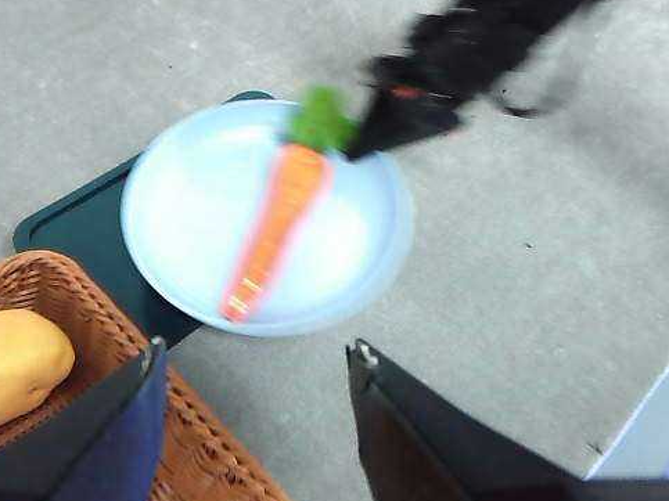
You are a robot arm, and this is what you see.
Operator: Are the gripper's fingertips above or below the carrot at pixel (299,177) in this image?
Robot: below
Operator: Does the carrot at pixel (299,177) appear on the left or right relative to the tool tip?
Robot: right
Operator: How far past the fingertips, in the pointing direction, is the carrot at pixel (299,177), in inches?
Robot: around 13.7 inches
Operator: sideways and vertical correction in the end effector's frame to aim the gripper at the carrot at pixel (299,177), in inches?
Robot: right: 1.2 inches, down: 2.1 inches
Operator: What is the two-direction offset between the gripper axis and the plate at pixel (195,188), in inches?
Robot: left: 2.0 inches, down: 2.6 inches
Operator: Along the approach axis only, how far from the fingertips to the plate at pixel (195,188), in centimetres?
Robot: around 35.5 centimetres
